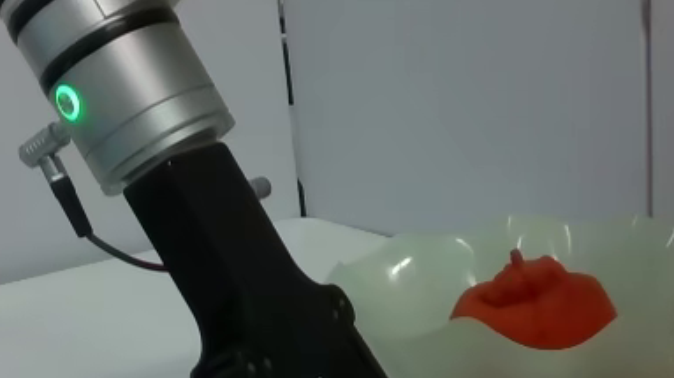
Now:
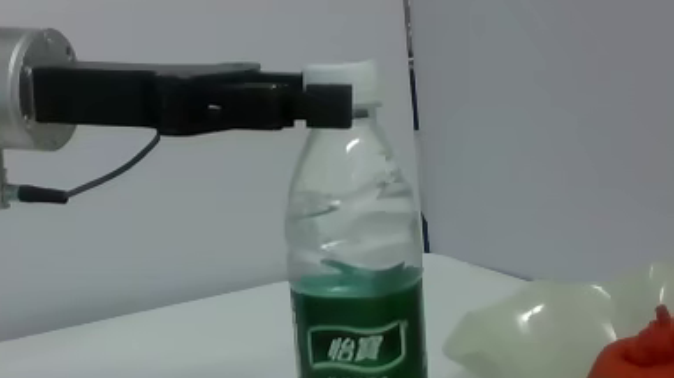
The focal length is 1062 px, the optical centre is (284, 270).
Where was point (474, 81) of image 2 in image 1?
[343, 46]
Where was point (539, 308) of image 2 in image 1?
[407, 261]
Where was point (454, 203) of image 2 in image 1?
[328, 166]
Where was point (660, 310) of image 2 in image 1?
[514, 254]
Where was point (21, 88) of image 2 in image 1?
moved
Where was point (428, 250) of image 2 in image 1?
[304, 214]
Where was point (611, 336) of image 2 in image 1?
[471, 283]
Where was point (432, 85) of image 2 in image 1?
[303, 50]
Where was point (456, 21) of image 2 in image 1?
out of view
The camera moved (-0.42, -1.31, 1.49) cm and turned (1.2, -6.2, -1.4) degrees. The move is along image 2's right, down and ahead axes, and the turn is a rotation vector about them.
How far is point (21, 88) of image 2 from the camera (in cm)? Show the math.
In image 1: it moved, so can't triangulate
Estimated depth ≈ 47.1 cm
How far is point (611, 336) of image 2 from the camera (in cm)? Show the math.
In image 1: (471, 283)
Lens distortion: small
Corrected for the turn = (471, 283) rotated by (-1.2, 6.2, 1.4) degrees = (592, 312)
Parallax in y = 312 − 336 = -24 px
Pixels from centre = 312 − 270 = 42 px
Depth = (focal length × move down − pixels from centre × move ahead) ÷ parallax = (1062 × (-1.31) − 42 × 1.49) ÷ (-24) = (-1391.22 − 62.58) ÷ (-24) = -1453.8 ÷ (-24) = 60.6 cm
